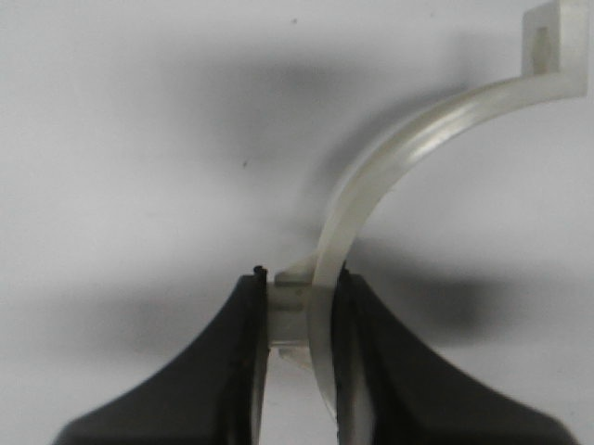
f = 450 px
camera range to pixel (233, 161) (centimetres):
14.7
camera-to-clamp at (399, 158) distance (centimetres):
11.6
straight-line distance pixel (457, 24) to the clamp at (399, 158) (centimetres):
6.4
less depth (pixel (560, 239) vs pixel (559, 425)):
pixel (559, 425)
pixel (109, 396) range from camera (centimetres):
15.2
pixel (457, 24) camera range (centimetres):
15.0
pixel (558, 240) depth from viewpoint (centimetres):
16.6
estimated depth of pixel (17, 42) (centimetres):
13.4
